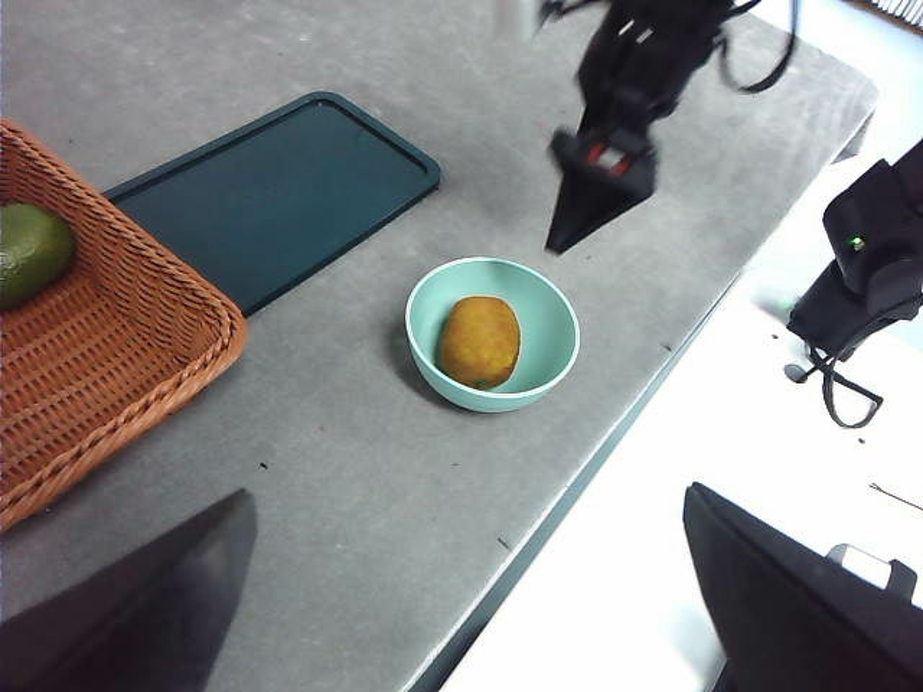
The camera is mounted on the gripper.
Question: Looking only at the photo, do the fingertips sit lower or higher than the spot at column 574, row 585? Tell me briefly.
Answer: The fingertips are higher in the photo.

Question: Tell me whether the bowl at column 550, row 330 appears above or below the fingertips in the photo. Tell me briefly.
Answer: In the photo, the bowl at column 550, row 330 is above the fingertips.

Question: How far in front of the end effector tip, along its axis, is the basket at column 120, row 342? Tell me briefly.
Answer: Roughly 304 mm.

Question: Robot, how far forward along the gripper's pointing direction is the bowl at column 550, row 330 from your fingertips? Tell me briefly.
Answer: 345 mm in the pointing direction.

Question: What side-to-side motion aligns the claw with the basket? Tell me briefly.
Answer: 234 mm left, roughly.

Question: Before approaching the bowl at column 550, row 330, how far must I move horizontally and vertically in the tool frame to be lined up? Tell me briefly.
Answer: The gripper should go 55 mm right and 85 mm down.

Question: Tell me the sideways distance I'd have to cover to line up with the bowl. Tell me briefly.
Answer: 55 mm right, roughly.

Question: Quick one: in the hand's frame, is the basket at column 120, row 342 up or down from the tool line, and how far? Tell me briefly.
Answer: It's 78 mm down.

